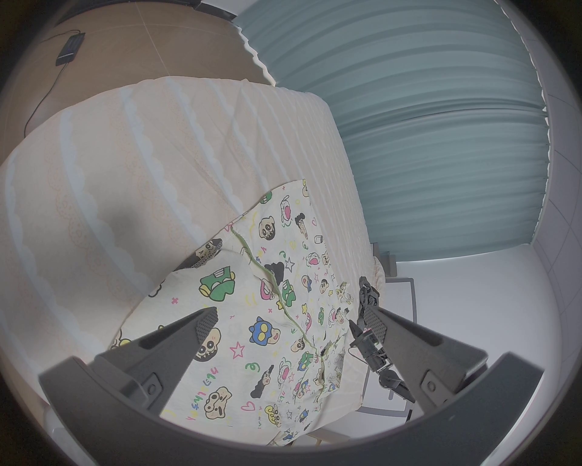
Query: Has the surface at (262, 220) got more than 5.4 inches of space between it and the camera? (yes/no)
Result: Yes.
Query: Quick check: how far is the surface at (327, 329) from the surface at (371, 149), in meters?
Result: About 1.411 meters apart.
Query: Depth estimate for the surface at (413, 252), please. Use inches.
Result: It's roughly 67.7 inches from the lens.
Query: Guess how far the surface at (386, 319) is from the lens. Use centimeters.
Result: Looks like 6.9 centimeters.
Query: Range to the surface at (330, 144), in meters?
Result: 0.723 meters, roughly.
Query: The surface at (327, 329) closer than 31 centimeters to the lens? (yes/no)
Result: No.
